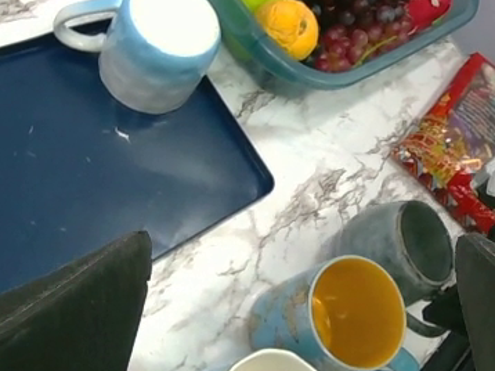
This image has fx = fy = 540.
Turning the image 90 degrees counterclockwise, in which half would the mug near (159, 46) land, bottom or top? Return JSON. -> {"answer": "bottom"}
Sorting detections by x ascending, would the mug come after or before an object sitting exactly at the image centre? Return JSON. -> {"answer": "before"}
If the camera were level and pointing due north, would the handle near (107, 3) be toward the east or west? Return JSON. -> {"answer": "west"}
